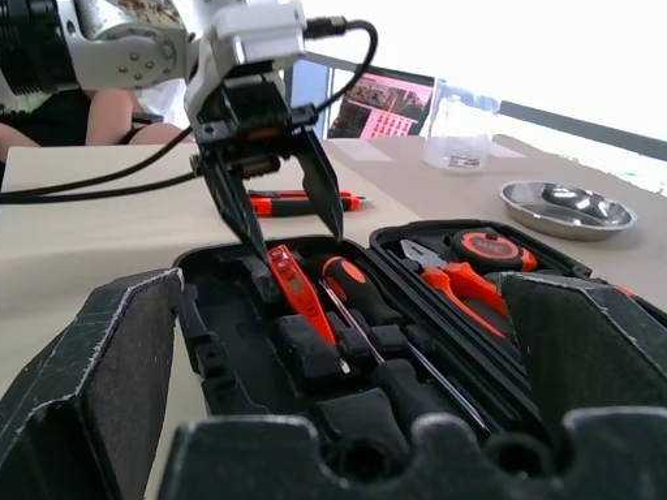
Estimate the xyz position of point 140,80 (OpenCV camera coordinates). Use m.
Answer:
(-0.119, -0.105, 0.315)

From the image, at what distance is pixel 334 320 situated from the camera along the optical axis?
0.314 metres

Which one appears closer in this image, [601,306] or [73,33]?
[601,306]

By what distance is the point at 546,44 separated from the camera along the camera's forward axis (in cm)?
94.8

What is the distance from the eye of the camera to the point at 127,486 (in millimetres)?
65

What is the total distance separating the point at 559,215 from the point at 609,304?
54.7 centimetres

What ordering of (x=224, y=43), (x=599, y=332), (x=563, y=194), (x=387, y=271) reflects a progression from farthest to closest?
(x=563, y=194)
(x=387, y=271)
(x=224, y=43)
(x=599, y=332)

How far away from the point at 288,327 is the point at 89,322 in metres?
0.232

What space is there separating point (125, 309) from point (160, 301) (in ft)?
0.057

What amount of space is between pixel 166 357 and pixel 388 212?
0.469 m

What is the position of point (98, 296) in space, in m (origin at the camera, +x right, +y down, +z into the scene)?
(-0.035, 0.007, 0.074)

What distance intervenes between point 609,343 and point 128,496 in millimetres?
67

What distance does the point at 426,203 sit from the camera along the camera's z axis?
587 millimetres

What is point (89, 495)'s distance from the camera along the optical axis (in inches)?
2.41

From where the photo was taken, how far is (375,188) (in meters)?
0.619

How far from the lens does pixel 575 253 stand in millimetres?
507

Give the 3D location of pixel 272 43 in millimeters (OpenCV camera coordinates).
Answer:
(-29, -99, 249)

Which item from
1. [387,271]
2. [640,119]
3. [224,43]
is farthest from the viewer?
[640,119]

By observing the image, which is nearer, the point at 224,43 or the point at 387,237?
the point at 224,43

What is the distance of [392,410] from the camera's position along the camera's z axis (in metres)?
0.248

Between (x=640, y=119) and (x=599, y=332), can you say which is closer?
(x=599, y=332)

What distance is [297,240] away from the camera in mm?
390

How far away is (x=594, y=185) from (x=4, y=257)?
27.37 inches
